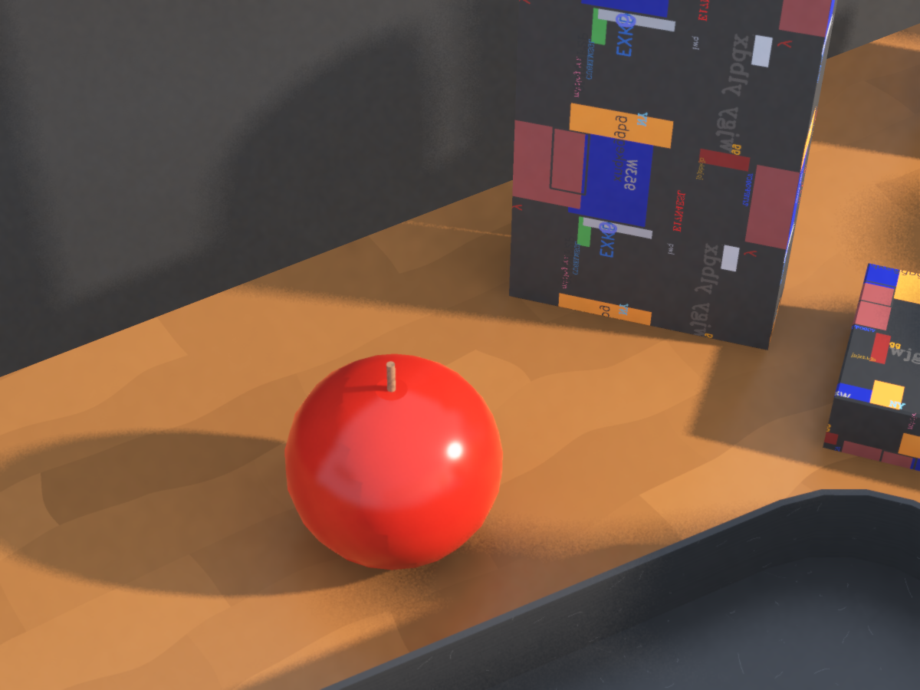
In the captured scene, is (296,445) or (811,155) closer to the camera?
(296,445)

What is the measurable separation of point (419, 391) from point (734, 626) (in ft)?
0.394

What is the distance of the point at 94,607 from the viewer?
0.501 metres

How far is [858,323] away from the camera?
1.842 ft

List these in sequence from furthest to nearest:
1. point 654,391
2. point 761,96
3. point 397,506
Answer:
point 654,391
point 761,96
point 397,506

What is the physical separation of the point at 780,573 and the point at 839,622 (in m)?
0.024

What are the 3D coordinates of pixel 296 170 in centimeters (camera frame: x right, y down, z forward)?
(-8.3, -8.8, 81.8)

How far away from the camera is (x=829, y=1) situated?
0.490 meters

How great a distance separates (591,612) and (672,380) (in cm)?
12.5

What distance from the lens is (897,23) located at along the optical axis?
3.353 ft

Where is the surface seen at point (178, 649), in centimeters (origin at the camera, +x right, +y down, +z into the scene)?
(-8.5, 9.2, 49.0)

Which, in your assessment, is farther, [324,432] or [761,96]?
[761,96]

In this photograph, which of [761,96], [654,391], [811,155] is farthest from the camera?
[811,155]

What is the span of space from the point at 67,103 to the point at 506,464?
298 mm

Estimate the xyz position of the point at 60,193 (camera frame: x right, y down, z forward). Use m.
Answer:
(-0.185, -0.070, 0.747)

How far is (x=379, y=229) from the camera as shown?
0.876 m

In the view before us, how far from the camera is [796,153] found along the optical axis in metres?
0.529

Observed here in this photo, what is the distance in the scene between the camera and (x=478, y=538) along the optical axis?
1.714ft

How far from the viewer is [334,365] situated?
0.582 metres

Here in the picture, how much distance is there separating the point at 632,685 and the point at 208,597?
134 millimetres

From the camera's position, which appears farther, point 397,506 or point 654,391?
point 654,391

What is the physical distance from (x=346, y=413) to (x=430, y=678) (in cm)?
8.1

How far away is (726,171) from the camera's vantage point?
542 mm
